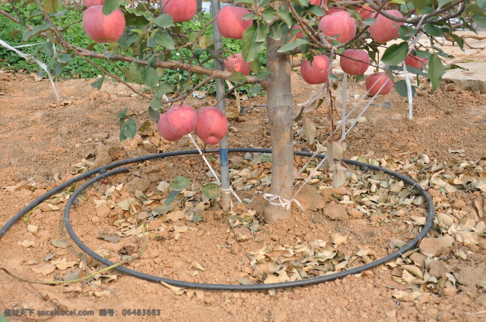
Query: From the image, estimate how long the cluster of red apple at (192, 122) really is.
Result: About 0.15 meters
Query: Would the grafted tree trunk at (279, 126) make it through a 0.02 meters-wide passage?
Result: Nope
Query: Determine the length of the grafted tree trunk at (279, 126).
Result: About 0.39 meters
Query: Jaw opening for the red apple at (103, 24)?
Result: About 0.08 meters
